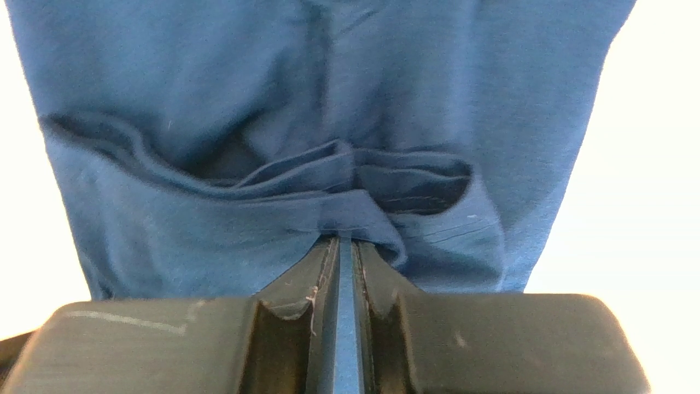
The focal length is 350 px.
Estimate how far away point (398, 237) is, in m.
0.131
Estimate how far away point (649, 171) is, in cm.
14.3
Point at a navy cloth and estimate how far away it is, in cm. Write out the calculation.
Position in the image: (263, 123)
Edges: (47, 149), (578, 149)
Size in pixels = 578 - 47 = 531 px
Real size ~ 19.6 cm
Depth = focal length * real size / size in pixels = 350 * 19.6 / 531 = 12.9 cm
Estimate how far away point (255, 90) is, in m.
0.126
